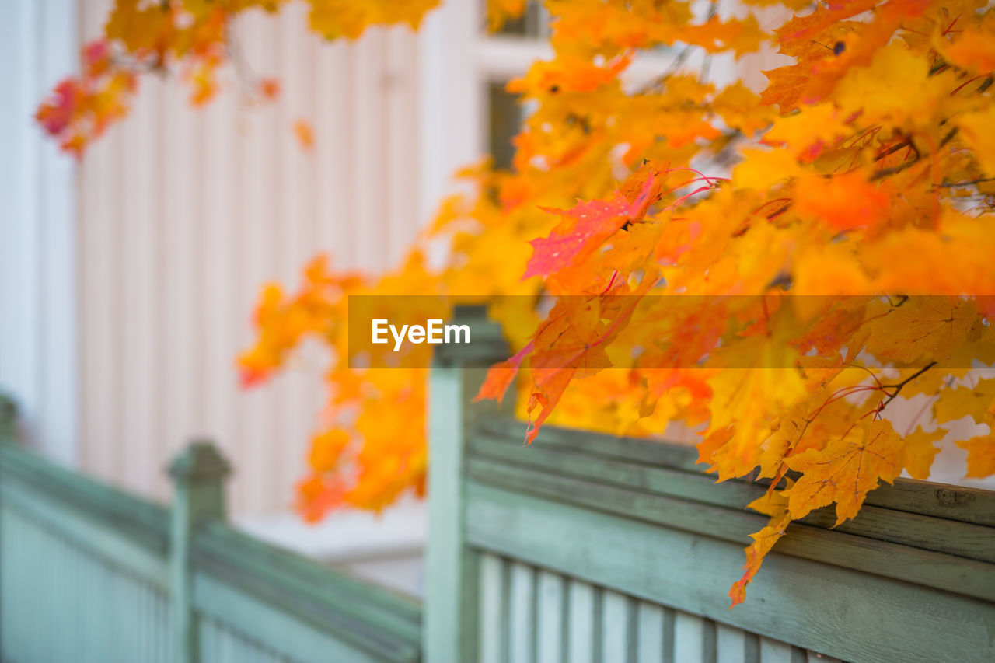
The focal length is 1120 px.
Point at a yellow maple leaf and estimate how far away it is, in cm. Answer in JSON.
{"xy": [846, 470], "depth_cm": 94.4}
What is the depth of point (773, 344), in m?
0.87
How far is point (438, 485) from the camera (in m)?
1.36
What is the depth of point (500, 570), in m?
1.30
